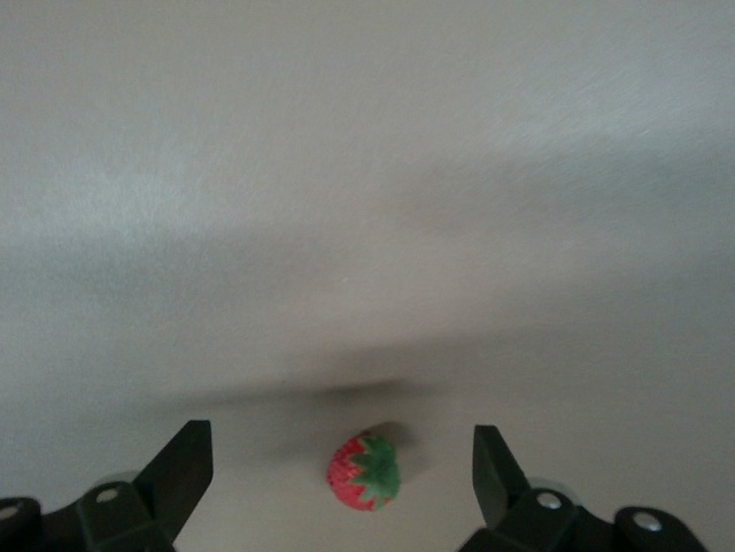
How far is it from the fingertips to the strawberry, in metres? 0.037 metres away.
